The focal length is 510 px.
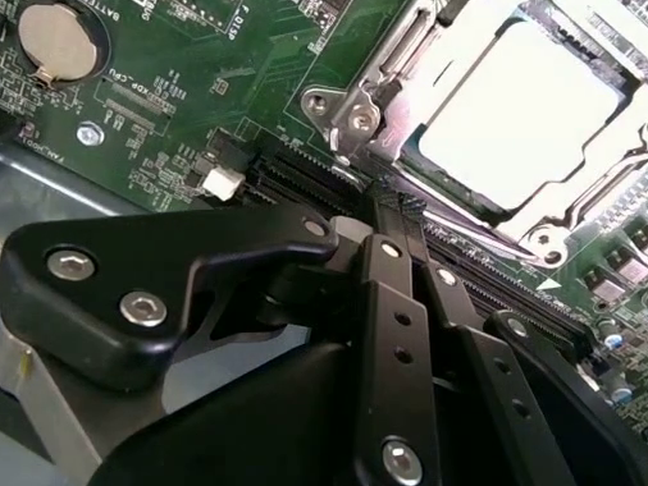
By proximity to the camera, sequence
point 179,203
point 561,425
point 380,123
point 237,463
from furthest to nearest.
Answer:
1. point 179,203
2. point 380,123
3. point 561,425
4. point 237,463

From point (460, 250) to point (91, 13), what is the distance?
0.423ft

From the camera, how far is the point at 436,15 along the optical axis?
125 millimetres

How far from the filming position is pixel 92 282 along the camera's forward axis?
0.07m

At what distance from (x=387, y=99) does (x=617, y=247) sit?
0.10 m

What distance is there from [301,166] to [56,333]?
95 millimetres

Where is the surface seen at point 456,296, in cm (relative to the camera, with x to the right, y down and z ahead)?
(3.1, 1.2, 11.6)

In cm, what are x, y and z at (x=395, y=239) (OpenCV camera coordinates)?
(1.8, -0.1, 12.8)

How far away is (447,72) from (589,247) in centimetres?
8.1

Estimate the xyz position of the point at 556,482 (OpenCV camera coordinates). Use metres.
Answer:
(0.032, 0.033, 0.068)

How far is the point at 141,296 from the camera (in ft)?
0.24

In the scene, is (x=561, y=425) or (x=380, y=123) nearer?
(x=561, y=425)

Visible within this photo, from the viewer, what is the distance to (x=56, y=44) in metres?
0.14

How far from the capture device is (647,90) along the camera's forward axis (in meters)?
0.13

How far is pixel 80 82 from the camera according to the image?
144mm

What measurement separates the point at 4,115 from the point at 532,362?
159 mm

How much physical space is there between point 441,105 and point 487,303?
0.08 metres

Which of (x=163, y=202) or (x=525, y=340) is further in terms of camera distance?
(x=163, y=202)

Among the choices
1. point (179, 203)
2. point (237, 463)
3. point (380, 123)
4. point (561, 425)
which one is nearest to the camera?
point (237, 463)

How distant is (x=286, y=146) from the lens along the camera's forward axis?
0.15m

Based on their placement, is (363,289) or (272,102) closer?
(363,289)

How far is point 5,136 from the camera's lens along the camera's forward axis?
150 mm

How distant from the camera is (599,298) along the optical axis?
178 mm
